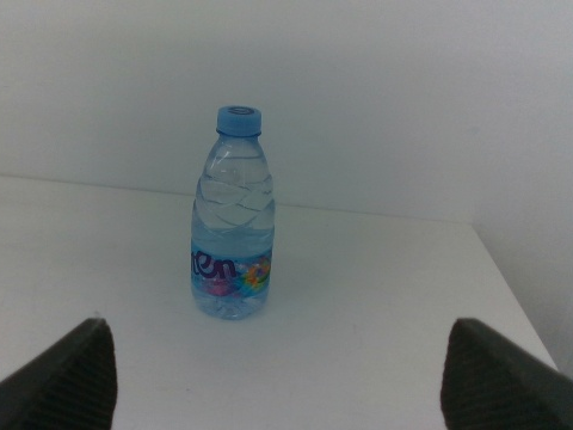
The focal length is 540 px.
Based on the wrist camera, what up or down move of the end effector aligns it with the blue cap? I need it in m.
0.003 up
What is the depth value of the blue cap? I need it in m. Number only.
0.378
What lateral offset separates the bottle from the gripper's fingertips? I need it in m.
0.020 left
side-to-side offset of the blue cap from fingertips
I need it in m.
0.016 left
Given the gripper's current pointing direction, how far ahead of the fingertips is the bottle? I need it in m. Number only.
0.274
